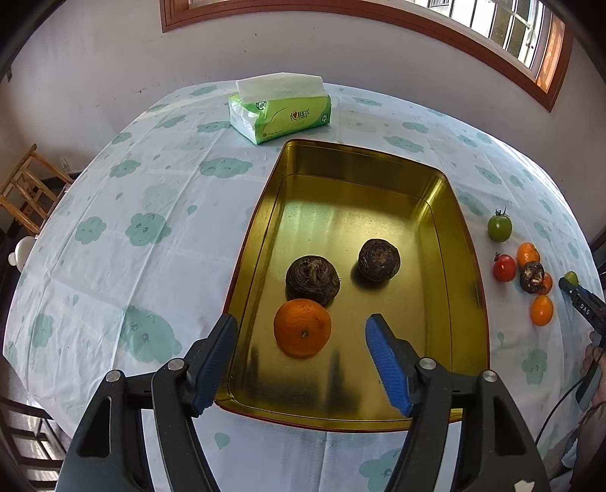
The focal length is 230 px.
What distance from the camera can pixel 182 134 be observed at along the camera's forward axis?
0.313 m

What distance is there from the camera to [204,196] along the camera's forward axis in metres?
0.236

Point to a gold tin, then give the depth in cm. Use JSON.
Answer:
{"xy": [447, 211], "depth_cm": 19.9}

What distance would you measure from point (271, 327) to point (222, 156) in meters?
0.231

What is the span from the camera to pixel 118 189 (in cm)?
24.4

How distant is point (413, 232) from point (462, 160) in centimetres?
25.5

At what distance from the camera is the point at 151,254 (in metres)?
0.194

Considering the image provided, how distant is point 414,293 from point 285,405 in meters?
0.141

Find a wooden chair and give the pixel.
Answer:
[27,189]

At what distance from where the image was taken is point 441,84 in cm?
52.2

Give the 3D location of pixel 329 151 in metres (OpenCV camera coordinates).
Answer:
(0.029, -0.109, 0.221)

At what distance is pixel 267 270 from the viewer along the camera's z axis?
0.631 ft

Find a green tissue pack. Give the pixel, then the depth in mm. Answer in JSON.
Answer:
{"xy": [280, 108], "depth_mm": 265}

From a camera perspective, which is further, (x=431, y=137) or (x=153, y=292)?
(x=431, y=137)

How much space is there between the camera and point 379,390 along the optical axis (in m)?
0.145

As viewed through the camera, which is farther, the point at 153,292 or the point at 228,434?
the point at 153,292

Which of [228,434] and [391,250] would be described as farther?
[391,250]

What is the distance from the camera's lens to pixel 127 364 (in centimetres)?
13.9

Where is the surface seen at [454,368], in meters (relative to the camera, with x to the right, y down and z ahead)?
(0.127, 0.092, 0.146)

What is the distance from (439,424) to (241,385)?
13.5 cm
